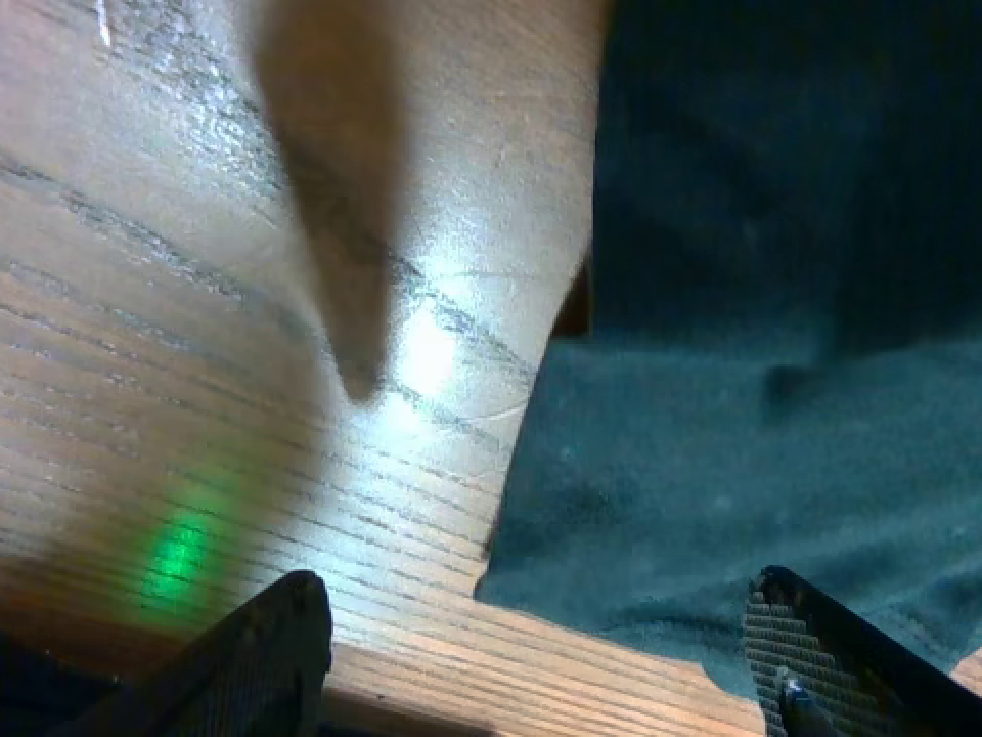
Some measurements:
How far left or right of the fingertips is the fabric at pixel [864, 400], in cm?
5.5 to the right

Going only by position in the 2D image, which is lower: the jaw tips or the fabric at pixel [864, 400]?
the jaw tips

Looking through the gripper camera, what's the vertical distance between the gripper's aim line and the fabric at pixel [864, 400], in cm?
1.9 up

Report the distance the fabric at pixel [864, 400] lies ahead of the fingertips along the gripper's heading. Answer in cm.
2.6

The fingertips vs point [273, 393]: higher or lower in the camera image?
lower

